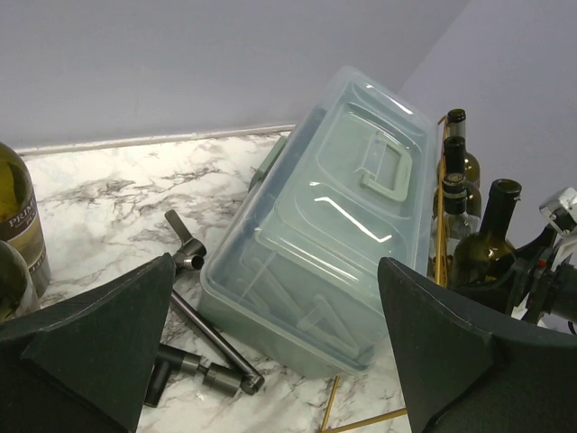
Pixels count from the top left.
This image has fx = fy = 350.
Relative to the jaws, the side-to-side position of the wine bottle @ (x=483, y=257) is 237 millimetres to the right.
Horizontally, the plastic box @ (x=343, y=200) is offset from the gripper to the right.
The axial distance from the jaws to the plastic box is 170 millimetres.
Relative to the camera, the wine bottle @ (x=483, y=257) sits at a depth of 421 millimetres.
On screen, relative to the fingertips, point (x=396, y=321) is lower.
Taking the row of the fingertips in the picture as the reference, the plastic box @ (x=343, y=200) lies above it.
